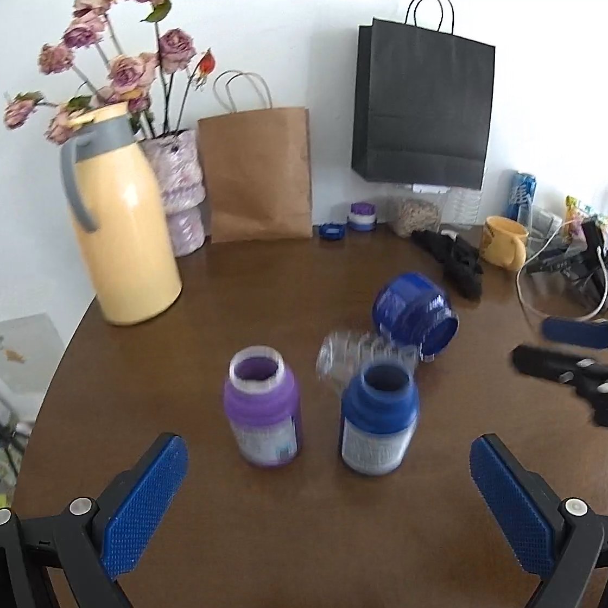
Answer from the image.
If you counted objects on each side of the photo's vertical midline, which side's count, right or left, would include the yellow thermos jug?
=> left
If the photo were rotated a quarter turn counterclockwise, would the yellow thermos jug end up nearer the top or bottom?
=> bottom
